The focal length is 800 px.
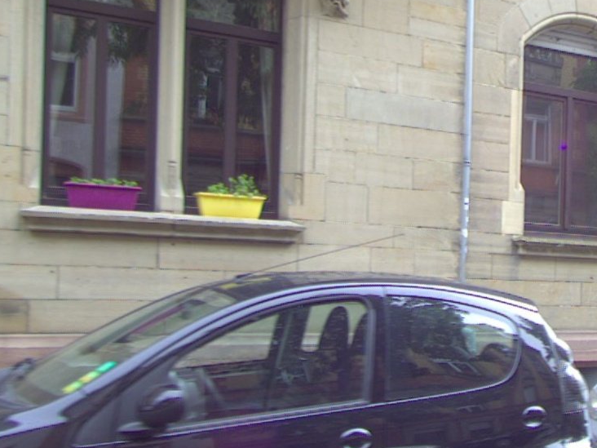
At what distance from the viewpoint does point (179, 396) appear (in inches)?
170

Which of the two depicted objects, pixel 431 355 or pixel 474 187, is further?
pixel 474 187

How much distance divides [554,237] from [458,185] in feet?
3.69

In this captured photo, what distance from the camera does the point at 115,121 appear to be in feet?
35.0

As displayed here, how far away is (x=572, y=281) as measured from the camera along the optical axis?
7484 mm

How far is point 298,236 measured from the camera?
6.40 meters

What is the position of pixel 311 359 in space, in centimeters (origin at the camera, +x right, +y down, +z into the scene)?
(8, 66, 406)

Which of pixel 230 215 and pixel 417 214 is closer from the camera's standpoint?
pixel 230 215

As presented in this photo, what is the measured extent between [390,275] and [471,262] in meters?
0.94

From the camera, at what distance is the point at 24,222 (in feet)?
18.8

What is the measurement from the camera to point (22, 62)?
5875 millimetres

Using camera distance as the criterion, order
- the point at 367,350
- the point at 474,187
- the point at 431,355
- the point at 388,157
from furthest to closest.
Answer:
the point at 474,187 → the point at 388,157 → the point at 431,355 → the point at 367,350

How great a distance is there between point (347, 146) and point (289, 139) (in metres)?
0.47

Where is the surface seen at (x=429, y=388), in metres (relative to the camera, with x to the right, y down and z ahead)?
(0.57, 0.68, 3.39)

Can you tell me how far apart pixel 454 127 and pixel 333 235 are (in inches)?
56.9

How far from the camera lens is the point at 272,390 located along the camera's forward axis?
452cm

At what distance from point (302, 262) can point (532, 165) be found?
19.2ft

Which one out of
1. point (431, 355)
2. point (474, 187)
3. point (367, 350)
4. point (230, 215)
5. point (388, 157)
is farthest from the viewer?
point (474, 187)

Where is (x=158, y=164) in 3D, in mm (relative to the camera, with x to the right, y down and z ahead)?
(-989, -406, 6110)

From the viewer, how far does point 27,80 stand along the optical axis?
5933 mm

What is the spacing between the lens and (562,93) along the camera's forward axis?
7903mm

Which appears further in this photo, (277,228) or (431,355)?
(277,228)

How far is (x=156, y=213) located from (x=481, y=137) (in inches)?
117
